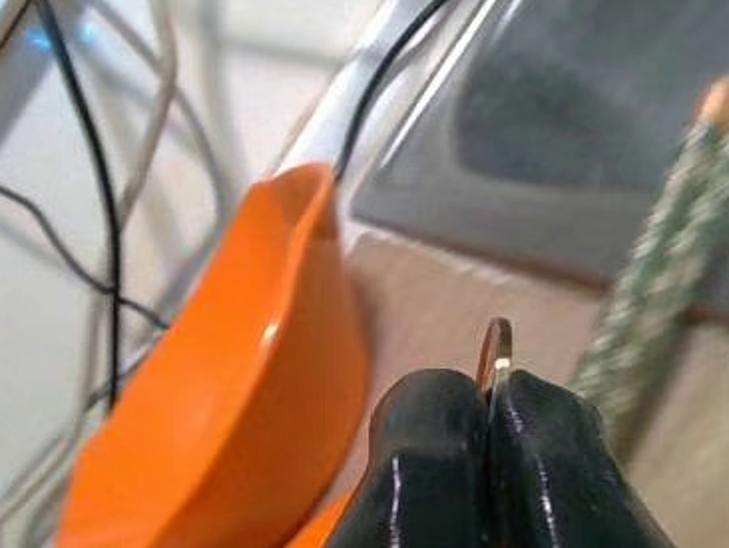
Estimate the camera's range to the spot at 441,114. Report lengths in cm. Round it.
42 centimetres
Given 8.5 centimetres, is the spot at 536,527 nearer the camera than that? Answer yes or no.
Yes
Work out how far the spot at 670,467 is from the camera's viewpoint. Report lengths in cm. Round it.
13 centimetres
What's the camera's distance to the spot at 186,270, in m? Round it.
0.51 metres
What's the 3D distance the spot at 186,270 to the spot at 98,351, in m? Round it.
0.07 metres
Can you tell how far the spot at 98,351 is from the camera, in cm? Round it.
49 centimetres
